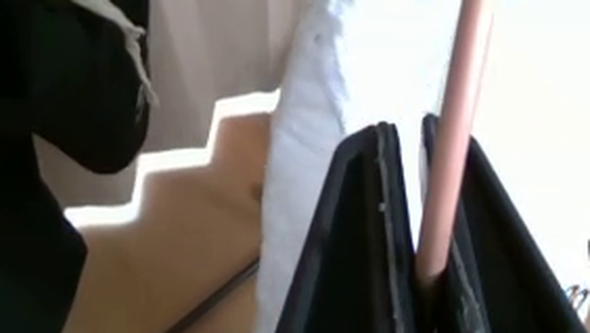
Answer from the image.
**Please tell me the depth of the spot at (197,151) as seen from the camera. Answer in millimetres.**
The depth is 1402 mm.

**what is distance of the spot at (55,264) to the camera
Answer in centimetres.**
Around 53.3 cm.

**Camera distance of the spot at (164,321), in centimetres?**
Roughly 120.9 cm.

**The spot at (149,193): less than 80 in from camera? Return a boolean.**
True

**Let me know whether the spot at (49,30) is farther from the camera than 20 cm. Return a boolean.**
True

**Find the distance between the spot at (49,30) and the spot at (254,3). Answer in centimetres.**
Close to 80.2 cm.

